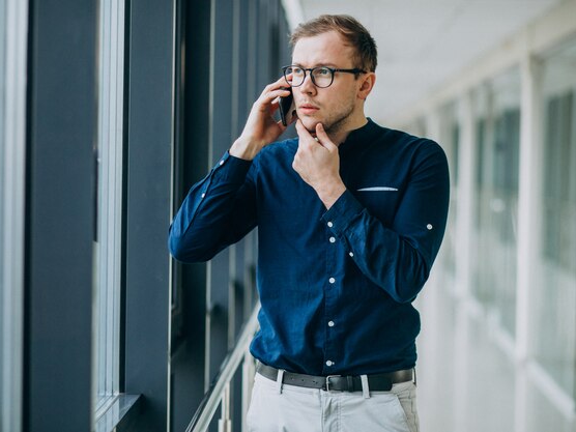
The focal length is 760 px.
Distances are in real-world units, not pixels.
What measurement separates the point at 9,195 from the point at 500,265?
801cm

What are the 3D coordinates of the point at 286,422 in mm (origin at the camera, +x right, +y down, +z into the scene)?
(-4, 518, 1915)

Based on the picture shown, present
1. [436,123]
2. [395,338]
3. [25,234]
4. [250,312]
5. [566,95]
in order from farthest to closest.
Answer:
1. [436,123]
2. [566,95]
3. [250,312]
4. [395,338]
5. [25,234]

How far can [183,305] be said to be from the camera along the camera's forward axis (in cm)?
320

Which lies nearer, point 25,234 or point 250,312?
point 25,234

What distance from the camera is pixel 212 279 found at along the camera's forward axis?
412 cm

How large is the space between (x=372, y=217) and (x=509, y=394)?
5078 mm

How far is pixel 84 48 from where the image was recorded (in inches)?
59.7

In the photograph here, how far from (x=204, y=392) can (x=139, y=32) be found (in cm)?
145

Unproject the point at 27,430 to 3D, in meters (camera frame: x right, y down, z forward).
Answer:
(-0.49, 0.40, 1.43)

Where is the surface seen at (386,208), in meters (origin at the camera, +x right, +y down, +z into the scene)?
(0.25, -0.02, 1.93)

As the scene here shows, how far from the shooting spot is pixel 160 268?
96.4 inches

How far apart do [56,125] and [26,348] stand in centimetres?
43

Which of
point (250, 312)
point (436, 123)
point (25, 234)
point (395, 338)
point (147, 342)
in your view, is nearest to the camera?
point (25, 234)

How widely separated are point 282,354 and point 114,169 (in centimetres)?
94

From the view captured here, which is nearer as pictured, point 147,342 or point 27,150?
point 27,150

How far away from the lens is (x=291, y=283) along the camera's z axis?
195 cm

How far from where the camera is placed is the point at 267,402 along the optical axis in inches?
77.1

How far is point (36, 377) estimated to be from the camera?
1470 millimetres

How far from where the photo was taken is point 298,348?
1.91 meters

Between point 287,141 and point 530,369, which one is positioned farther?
point 530,369

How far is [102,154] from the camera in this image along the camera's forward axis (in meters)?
2.45

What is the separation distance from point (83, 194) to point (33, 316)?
0.27 m
